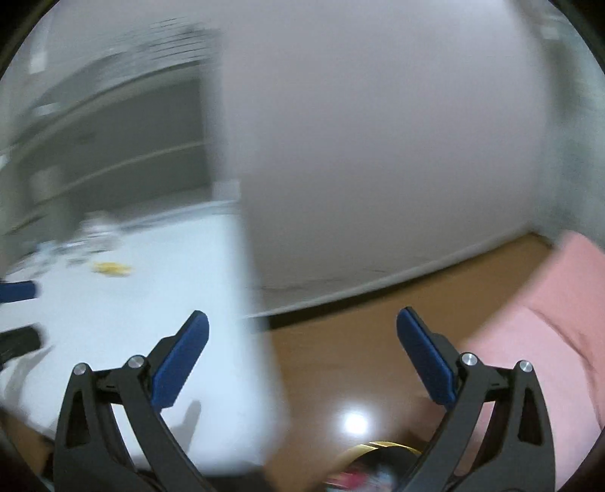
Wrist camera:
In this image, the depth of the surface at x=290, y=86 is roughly 500 mm.
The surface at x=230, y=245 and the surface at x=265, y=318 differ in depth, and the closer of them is the surface at x=230, y=245.
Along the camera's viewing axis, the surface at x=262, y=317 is 950 mm out.
